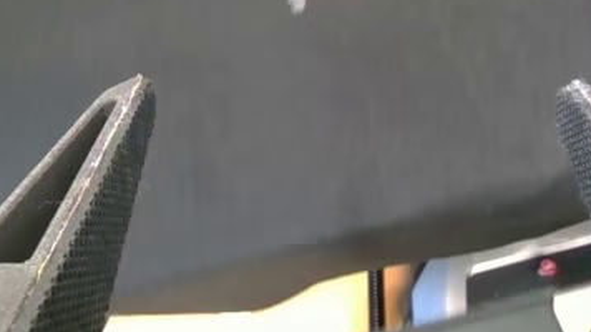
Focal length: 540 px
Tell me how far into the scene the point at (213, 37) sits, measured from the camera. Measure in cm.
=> 50.4 centimeters.
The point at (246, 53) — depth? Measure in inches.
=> 19.5 inches.
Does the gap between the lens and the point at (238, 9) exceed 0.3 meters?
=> Yep.
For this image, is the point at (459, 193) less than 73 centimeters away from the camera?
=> Yep.
